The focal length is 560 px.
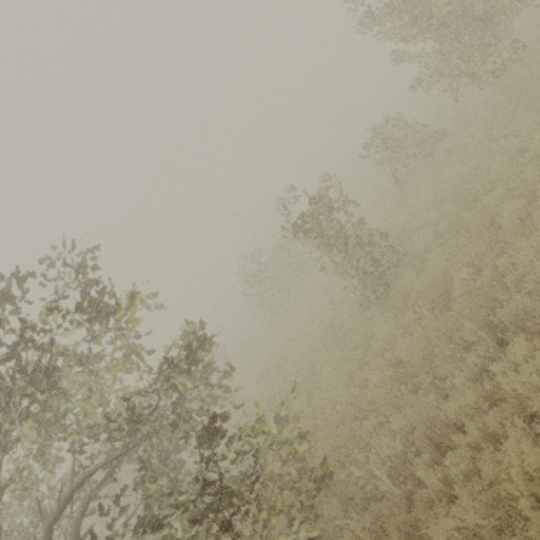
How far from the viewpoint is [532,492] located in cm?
489

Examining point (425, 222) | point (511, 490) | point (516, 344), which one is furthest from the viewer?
point (425, 222)

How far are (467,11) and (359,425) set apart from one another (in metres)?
9.45

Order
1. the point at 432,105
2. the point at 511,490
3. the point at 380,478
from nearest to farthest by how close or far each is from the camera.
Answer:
1. the point at 511,490
2. the point at 380,478
3. the point at 432,105

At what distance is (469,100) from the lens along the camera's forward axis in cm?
1658

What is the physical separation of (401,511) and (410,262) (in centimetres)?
667

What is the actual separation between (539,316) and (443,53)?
25.9 feet

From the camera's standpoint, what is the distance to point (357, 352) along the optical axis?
1131 centimetres

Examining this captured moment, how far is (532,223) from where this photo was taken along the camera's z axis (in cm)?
891

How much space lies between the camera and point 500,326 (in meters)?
7.49

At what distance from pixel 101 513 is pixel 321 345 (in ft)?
25.7

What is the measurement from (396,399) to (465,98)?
11.1 m

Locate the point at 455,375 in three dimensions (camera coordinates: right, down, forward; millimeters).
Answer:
(2528, 1436, 7720)

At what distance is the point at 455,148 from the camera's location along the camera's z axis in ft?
46.3

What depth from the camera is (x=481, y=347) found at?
7.37m

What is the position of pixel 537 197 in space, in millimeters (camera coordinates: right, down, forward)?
(4289, -1167, 9131)

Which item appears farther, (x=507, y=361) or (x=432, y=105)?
(x=432, y=105)

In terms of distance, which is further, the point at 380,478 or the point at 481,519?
the point at 380,478

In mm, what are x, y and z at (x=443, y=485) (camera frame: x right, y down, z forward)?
(1945, 2417, 6354)

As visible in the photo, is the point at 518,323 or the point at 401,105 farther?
the point at 401,105

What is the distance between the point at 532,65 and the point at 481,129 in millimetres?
2400
